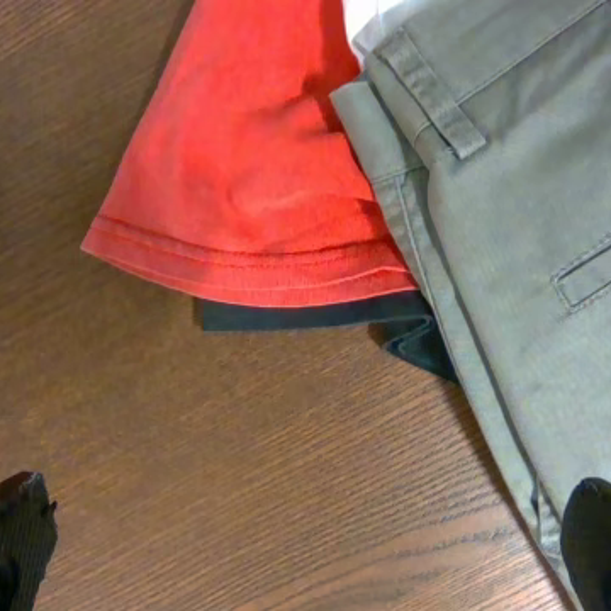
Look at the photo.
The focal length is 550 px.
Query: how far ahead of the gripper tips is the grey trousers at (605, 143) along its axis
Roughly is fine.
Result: 0.12 m more.
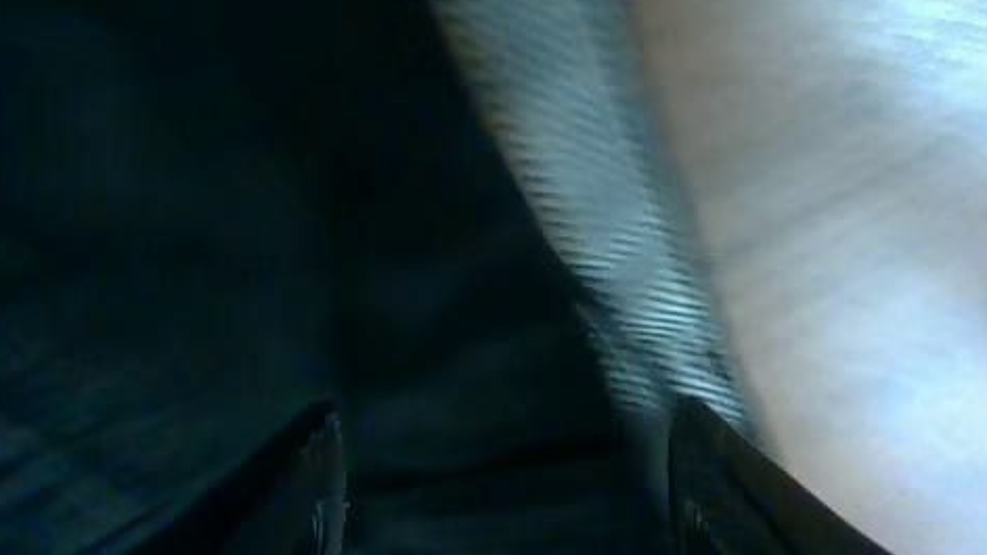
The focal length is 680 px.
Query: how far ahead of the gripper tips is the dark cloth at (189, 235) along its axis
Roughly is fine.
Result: 0.04 m more.
